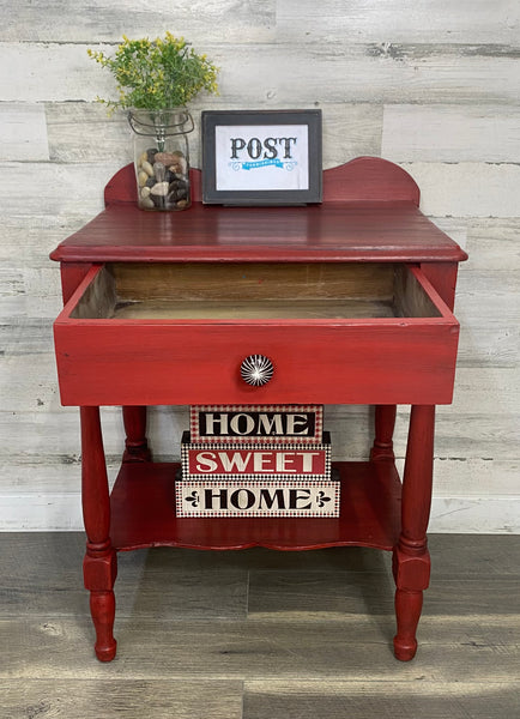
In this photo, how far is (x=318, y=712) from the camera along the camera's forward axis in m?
1.39

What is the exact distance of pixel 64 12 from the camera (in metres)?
1.56

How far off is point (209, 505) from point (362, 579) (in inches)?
16.3

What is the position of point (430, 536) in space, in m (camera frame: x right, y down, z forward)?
(0.43, 0.44, 1.94)

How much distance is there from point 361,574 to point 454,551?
25cm

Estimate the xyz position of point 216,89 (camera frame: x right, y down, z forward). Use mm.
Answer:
(-89, -550, 1582)

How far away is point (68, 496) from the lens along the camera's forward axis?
6.31ft

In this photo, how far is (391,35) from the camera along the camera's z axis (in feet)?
5.18

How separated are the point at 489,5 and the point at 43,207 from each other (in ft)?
3.33

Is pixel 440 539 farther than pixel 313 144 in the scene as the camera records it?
Yes

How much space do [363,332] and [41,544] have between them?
3.67ft

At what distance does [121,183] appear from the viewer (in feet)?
5.41

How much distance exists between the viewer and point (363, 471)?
178 cm

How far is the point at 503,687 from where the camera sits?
4.74ft

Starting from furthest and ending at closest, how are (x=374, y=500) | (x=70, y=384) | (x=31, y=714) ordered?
(x=374, y=500)
(x=31, y=714)
(x=70, y=384)

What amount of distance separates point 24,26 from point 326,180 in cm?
69

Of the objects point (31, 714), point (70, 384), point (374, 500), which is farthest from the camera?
point (374, 500)

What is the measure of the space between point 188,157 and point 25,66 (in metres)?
0.40

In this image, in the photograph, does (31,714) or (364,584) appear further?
(364,584)

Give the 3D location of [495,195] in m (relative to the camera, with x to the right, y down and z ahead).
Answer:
(0.51, -0.35, 1.68)

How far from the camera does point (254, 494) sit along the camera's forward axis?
5.29 ft

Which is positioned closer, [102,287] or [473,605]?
[102,287]

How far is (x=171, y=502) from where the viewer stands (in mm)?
1669
